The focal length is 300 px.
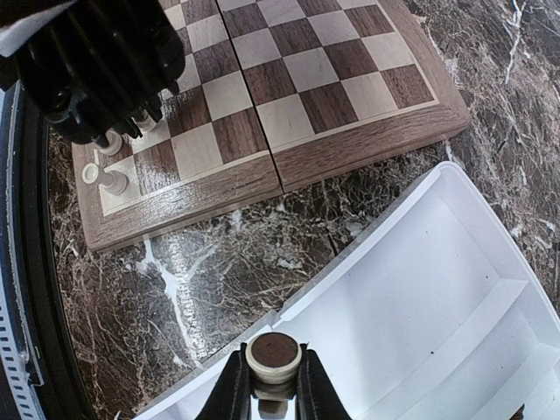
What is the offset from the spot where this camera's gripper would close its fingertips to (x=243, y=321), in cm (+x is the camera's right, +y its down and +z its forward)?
(-1.9, 2.3, 9.9)

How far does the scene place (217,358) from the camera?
18.7 cm

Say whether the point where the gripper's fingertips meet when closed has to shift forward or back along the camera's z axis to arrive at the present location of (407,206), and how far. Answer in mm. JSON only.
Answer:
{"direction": "forward", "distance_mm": 59}

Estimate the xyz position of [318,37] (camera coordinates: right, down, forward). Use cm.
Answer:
(3.3, -12.2, 18.6)

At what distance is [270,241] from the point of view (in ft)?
0.65

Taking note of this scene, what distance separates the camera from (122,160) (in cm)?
18.8

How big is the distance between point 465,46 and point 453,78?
44 mm

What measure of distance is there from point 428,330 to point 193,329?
164mm

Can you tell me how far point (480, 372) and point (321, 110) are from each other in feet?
0.74

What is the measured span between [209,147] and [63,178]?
14.9 centimetres

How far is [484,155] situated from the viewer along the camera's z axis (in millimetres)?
191

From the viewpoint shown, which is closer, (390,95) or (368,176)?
(390,95)

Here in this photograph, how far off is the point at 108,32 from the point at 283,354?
0.09 meters

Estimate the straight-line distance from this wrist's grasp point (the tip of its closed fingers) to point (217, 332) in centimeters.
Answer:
11.1

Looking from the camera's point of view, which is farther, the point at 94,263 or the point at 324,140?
the point at 94,263

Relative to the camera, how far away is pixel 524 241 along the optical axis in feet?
0.59

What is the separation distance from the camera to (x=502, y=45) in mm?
199

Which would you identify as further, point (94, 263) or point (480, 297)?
point (94, 263)

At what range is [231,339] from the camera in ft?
0.63

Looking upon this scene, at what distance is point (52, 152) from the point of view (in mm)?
224

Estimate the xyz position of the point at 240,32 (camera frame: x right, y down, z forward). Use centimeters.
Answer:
(-2.3, -12.9, 19.1)

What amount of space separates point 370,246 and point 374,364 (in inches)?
3.61

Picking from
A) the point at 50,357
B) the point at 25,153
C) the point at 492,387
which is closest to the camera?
the point at 492,387

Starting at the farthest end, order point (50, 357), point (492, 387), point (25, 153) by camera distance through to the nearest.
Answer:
point (25, 153) > point (50, 357) > point (492, 387)

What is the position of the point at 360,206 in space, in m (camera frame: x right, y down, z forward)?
(0.059, -0.003, 0.195)

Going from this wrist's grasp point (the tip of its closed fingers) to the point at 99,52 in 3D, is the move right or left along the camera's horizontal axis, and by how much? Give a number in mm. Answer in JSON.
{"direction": "left", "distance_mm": 31}

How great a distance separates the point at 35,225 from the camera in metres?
0.22
